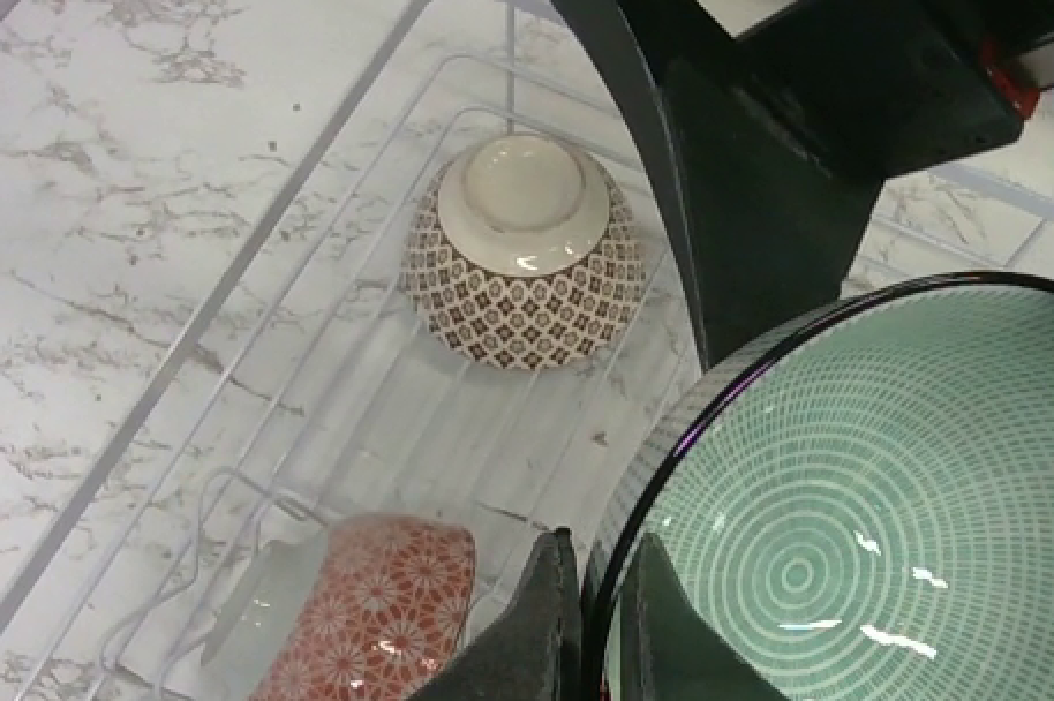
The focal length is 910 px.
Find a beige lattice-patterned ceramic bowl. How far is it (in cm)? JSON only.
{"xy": [524, 270], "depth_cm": 37.9}
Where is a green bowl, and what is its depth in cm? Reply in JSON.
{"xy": [877, 506], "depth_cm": 16.6}
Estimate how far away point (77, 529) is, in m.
0.403
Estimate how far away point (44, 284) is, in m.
0.441
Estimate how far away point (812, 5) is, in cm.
18.0
